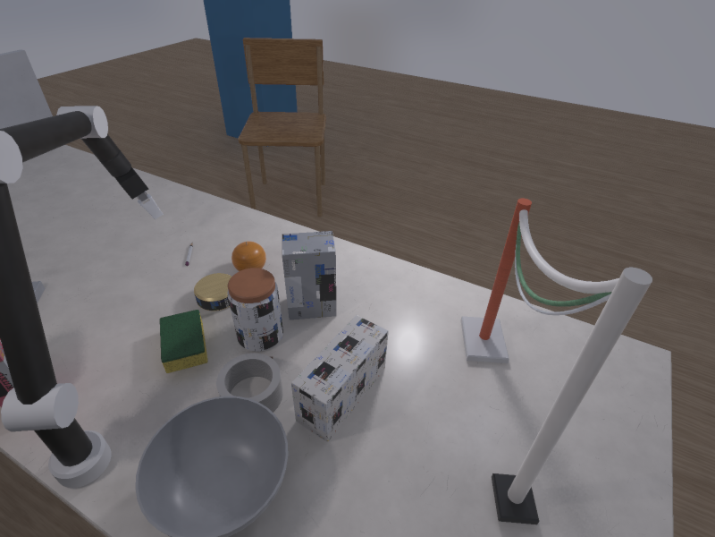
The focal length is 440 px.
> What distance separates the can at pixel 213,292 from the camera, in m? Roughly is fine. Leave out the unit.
0.88
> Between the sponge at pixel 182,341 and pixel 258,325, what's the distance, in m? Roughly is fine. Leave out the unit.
0.14
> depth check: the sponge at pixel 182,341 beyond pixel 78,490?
Yes
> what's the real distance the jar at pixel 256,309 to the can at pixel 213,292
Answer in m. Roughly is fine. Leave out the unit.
0.19
